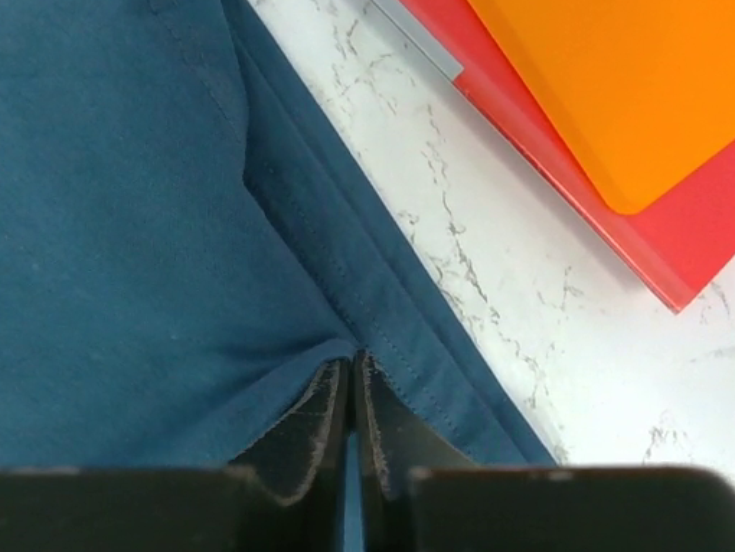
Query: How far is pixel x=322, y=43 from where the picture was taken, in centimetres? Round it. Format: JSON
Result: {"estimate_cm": 16}
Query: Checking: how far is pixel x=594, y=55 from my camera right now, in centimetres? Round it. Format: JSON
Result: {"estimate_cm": 14}
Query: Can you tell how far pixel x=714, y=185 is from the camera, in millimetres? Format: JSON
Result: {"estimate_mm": 149}
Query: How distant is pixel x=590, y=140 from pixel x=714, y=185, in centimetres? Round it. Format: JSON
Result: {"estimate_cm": 4}
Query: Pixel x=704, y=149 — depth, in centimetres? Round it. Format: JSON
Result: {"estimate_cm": 15}
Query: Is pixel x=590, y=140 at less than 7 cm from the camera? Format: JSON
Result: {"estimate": false}
